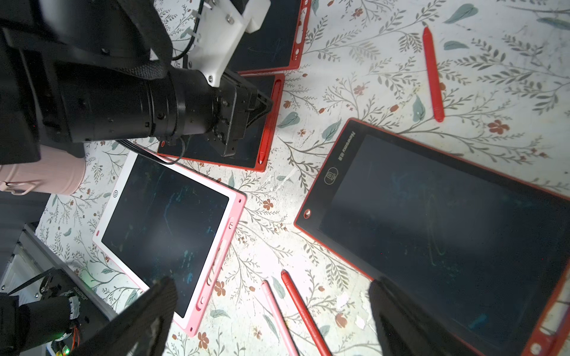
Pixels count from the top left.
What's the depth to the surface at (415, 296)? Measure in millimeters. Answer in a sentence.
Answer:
Seen from the camera, the surface at (415, 296) lies at a depth of 188 mm.
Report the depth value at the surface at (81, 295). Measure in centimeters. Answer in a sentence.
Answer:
The distance from the camera to the surface at (81, 295) is 35.4 cm.
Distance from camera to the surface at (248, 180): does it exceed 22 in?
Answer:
no
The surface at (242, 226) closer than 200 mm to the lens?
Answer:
no
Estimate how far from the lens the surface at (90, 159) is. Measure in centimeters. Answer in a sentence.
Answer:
The depth of the surface at (90, 159) is 44.5 cm.
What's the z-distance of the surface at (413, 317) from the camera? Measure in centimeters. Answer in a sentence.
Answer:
The z-distance from the camera to the surface at (413, 317) is 7.1 cm.
